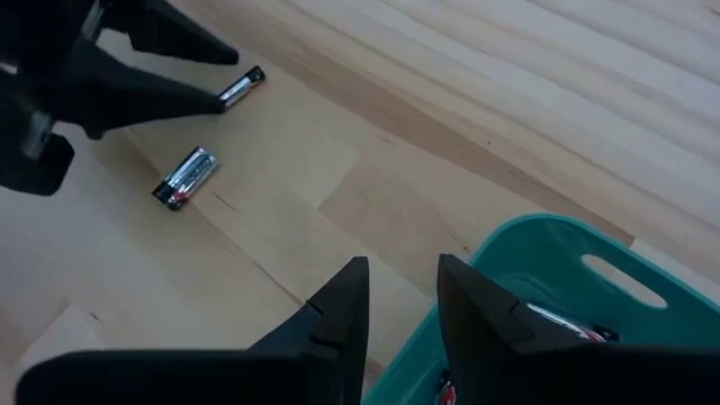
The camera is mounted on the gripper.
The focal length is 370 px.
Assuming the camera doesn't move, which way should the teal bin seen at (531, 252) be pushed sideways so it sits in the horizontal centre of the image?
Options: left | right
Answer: left
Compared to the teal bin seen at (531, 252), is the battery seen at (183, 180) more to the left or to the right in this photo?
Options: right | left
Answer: left
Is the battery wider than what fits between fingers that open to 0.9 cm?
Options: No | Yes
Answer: Yes
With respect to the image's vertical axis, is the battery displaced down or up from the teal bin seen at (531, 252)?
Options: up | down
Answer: up
